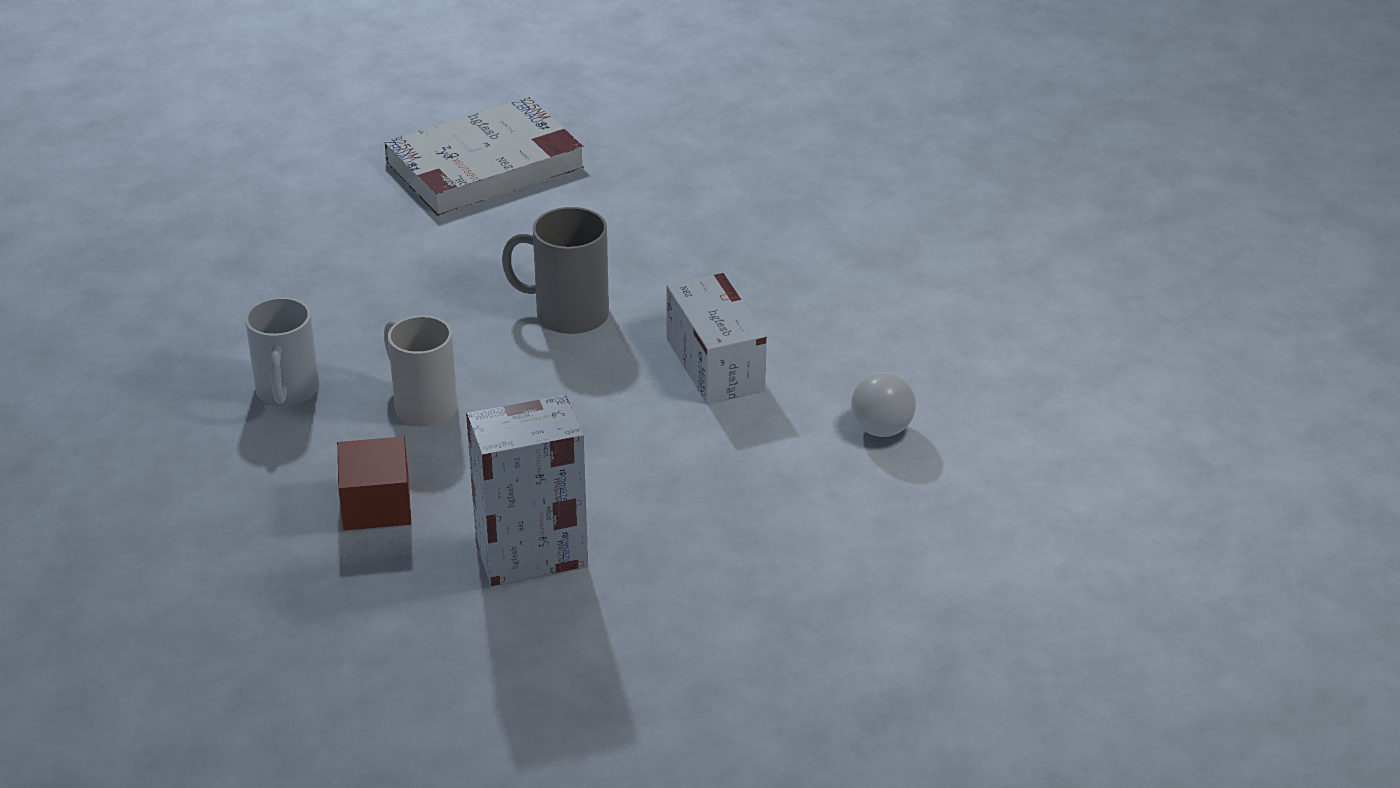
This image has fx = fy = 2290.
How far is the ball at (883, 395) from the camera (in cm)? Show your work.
Real size ≈ 6.5 cm
Edge pixels: (883, 372), (883, 436)
Apparent size = 436 − 372 = 64 px
Distance from the camera = focal length × real size / apparent size = 2290 × 6.5 / 64 = 232.6 cm
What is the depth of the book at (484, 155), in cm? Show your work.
Real size ≈ 20.7 cm
Edge pixels: (403, 180), (566, 130)
Apparent size = √((566 − 403)² + (180 − 130)²) = 170 px
Distance from the camera = focal length × real size / apparent size = 2290 × 20.7 / 170 = 278.8 cm
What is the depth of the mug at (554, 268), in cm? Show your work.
Real size ≈ 13.3 cm
Edge pixels: (553, 209), (556, 331)
Apparent size = √((556 − 553)² + (331 − 209)²) = 122 px
Distance from the camera = focal length × real size / apparent size = 2290 × 13.3 / 122 = 249.6 cm
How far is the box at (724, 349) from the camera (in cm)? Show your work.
Real size ≈ 14.3 cm
Edge pixels: (682, 282), (751, 393)
Apparent size = √((751 − 682)² + (393 − 282)²) = 131 px
Distance from the camera = focal length × real size / apparent size = 2290 × 14.3 / 131 = 250.0 cm
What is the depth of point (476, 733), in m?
2.027
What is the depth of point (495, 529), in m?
2.135
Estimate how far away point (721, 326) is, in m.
2.385
